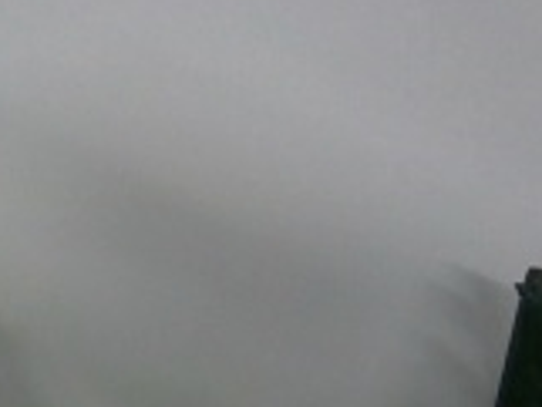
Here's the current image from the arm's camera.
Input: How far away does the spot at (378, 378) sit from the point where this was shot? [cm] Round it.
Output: around 11 centimetres
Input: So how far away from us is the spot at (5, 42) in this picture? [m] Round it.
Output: around 0.13 metres
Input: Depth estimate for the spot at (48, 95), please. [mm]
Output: around 128 millimetres
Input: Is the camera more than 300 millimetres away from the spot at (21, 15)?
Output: no
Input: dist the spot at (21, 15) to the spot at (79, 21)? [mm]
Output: around 11 millimetres
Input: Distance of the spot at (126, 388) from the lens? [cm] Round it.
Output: around 10 centimetres
